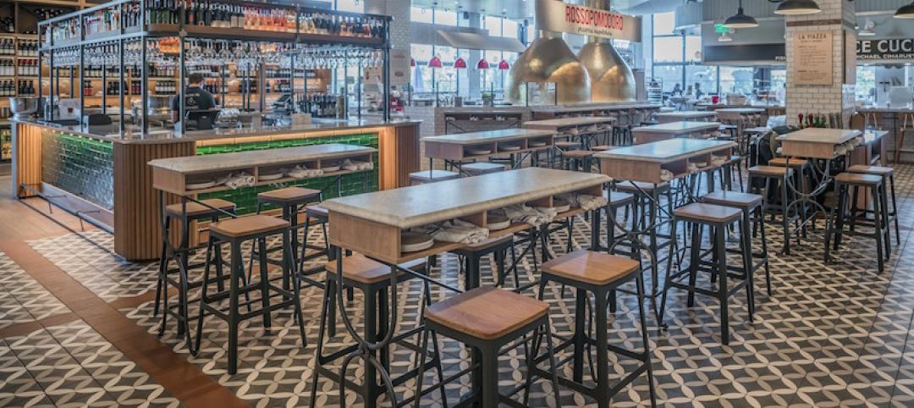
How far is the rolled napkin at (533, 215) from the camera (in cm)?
301.2
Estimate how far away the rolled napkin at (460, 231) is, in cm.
267.4
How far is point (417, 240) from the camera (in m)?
2.56
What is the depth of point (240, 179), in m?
3.97
